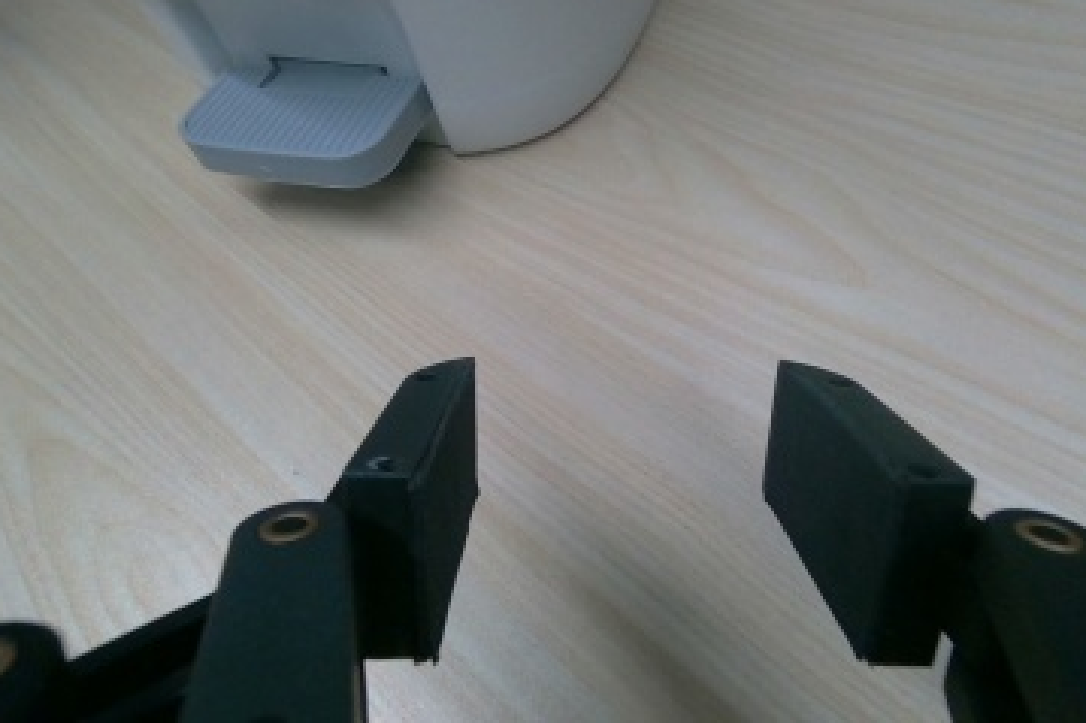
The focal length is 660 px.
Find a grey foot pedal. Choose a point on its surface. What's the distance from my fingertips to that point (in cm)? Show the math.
Where the fingertips would meet: pixel (610, 398), depth ≈ 11.2 cm
Grey foot pedal: pixel (294, 122), depth ≈ 18.4 cm
Forward = object depth - fingertip depth = 18.4 - 11.2 = 7.2 cm
Right of the fingertips ≈ -8.3 cm
Down from the fingertips ≈ -7.3 cm
Straight-line distance = √(forward² + right² + down²) = √(7.2² + (-8.3)² + (-7.3)²) = 13.2 cm
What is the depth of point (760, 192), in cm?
18.9
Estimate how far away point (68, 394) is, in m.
0.180
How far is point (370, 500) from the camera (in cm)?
7.1
